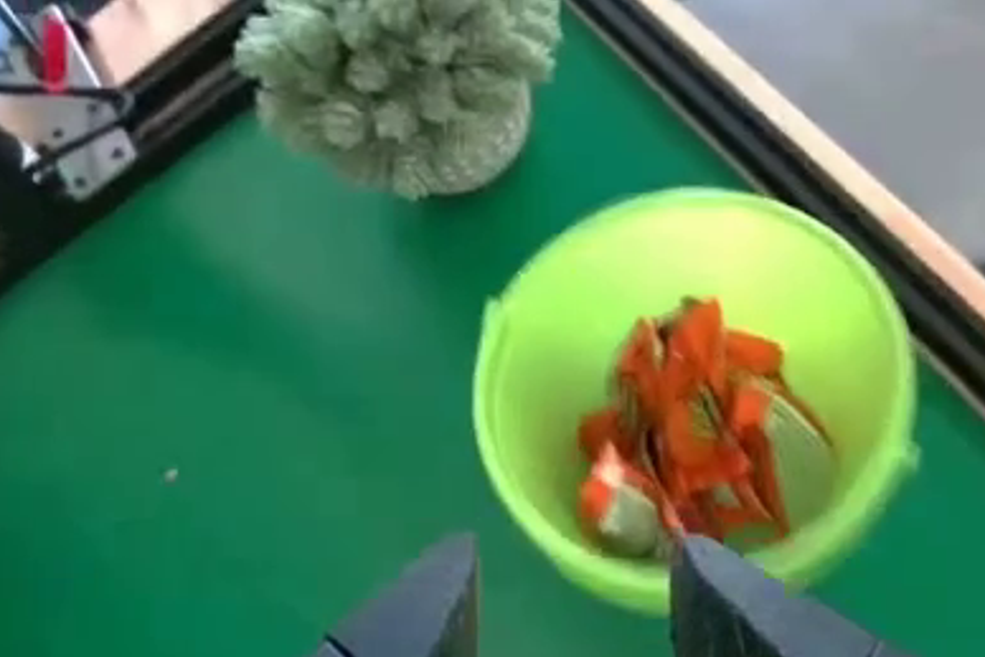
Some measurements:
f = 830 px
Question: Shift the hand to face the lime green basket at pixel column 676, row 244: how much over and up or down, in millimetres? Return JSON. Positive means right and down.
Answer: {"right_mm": 54, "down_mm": -14}

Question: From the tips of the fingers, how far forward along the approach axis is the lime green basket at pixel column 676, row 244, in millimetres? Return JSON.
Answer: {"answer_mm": 241}

